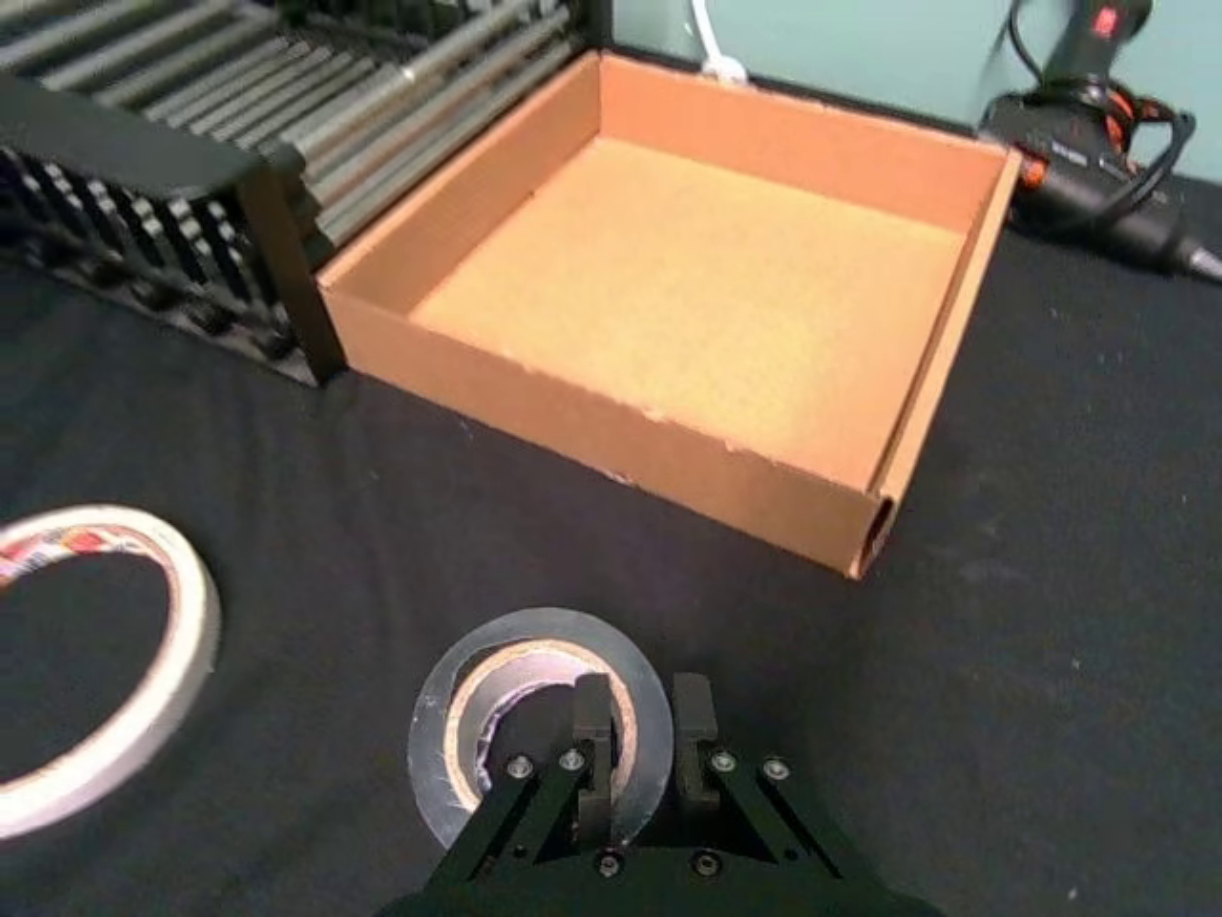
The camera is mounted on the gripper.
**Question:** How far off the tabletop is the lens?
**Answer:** about 19.7 centimetres

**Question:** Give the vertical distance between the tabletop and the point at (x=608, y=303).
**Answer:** about 0.0 centimetres

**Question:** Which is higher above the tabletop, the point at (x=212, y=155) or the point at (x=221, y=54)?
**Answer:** the point at (x=212, y=155)

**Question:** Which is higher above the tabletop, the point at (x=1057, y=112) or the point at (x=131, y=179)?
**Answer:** the point at (x=131, y=179)

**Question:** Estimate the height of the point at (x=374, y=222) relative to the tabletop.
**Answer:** about 4.0 centimetres

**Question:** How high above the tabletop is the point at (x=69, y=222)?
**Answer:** about 2.8 centimetres

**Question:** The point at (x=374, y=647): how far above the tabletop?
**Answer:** about 0.0 centimetres

